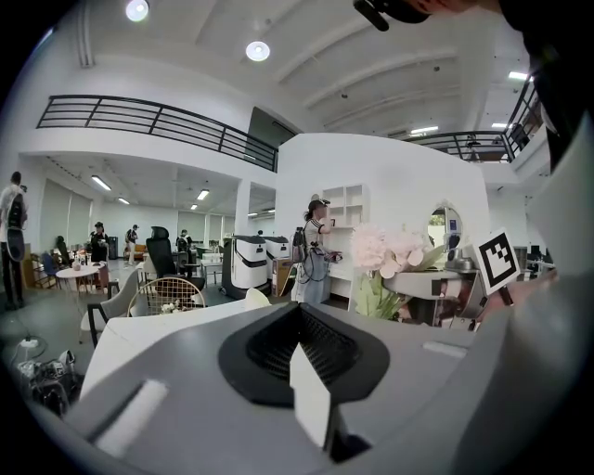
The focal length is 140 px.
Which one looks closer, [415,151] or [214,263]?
[415,151]

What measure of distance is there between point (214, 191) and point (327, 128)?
18.576 ft

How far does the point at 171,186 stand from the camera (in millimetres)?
3070

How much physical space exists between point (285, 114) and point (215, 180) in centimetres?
318.6

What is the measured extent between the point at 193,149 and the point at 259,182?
164.6 cm

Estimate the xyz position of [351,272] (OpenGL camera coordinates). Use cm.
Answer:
(65.2, -45.0, -158.1)

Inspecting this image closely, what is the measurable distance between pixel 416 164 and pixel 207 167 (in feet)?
11.99

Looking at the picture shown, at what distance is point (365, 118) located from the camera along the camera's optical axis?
188.66 inches

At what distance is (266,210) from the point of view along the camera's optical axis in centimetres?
638.8

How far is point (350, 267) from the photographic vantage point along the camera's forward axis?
5.325ft

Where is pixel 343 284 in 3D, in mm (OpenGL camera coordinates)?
(819, -865, -2293)

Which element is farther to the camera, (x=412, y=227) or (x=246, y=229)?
(x=246, y=229)

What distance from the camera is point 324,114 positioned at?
4.98 metres

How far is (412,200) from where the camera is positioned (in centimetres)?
159.8

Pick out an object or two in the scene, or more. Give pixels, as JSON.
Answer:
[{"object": "flowers", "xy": [391, 250]}]

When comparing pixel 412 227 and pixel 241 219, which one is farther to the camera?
pixel 241 219

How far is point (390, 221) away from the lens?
1.80 m

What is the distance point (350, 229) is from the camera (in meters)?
2.10
